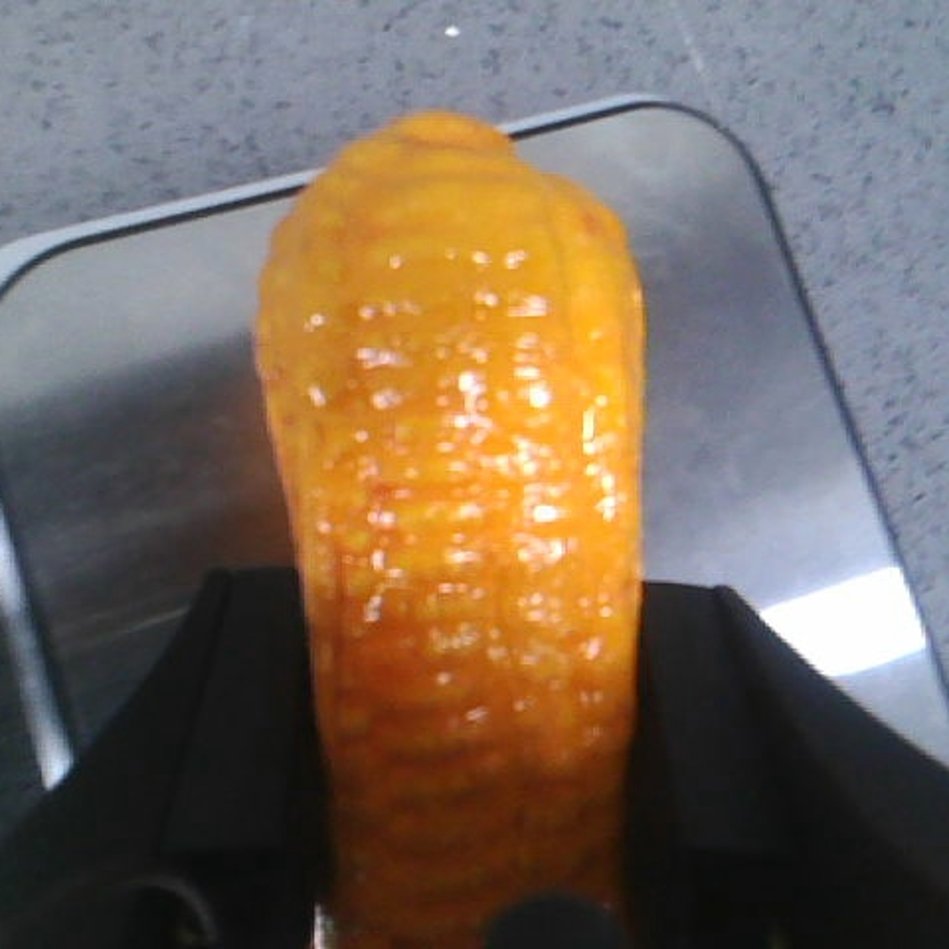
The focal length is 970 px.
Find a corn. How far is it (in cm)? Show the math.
Pixel: (451, 321)
Endpoints: (293, 530), (637, 530)
Size in the image = 637 - 293 = 344 px
Real size ~ 3.5 cm
Depth = focal length * real size / size in the image = 970 * 3.5 / 344 = 9.9 cm
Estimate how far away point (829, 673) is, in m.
0.17
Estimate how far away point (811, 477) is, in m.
0.17
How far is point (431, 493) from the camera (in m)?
0.09
